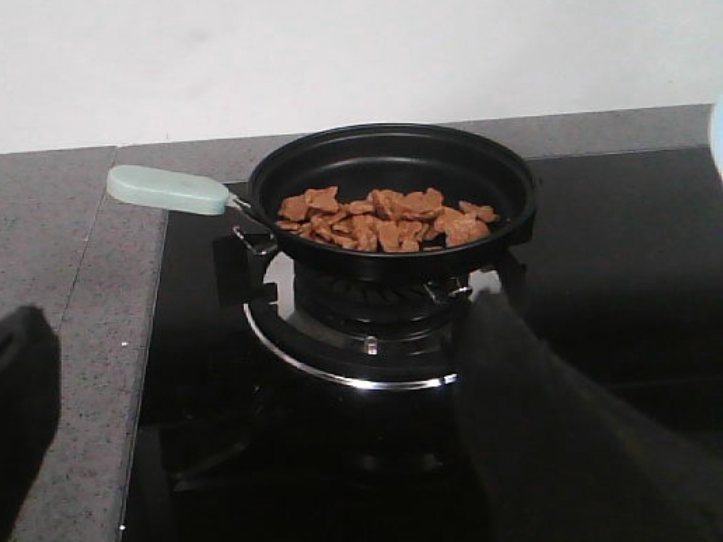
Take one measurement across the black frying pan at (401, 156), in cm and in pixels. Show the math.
Real size ≈ 20.9 cm
Opposite edges: (139, 203), (534, 203)
Size in pixels = 534 - 139 = 395 px
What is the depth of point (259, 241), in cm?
40.6
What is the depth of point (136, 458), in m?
0.348
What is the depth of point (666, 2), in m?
0.646
